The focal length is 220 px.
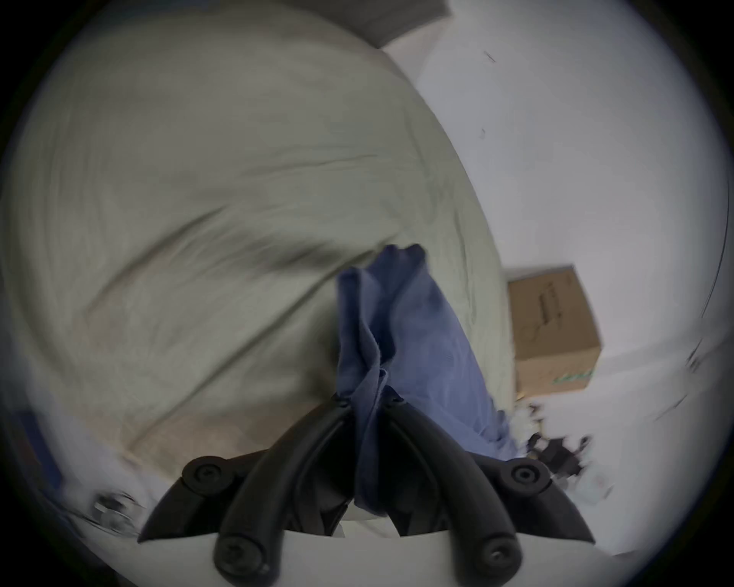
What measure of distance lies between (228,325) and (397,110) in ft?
1.492

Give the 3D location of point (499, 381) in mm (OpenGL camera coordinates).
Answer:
(386, -254, -525)

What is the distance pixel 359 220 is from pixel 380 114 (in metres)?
0.235

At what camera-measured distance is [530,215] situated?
2.950 ft

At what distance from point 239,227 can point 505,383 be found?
0.829 meters

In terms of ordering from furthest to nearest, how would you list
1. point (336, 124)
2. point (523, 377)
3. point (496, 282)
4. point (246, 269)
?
point (523, 377)
point (496, 282)
point (336, 124)
point (246, 269)

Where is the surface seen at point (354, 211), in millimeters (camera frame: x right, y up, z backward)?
(-10, 65, -161)

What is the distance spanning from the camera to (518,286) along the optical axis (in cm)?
116.6

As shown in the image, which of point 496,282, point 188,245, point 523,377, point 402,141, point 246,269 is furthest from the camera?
point 523,377

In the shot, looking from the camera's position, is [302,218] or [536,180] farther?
[536,180]

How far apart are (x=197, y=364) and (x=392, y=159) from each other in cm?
28.5

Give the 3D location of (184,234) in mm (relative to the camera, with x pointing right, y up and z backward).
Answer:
(-78, 26, -69)

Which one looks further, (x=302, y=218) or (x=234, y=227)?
(x=302, y=218)

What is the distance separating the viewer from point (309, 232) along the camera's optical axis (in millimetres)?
121

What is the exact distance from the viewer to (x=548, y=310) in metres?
0.918

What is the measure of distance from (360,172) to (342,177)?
0.101ft

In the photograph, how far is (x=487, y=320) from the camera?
466 millimetres

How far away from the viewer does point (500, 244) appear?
1101 mm

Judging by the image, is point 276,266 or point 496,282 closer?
point 276,266

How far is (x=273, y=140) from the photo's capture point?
4.36 inches

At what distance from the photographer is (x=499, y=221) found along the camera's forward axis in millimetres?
1003

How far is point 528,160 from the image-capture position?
0.708m

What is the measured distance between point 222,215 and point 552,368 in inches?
51.59
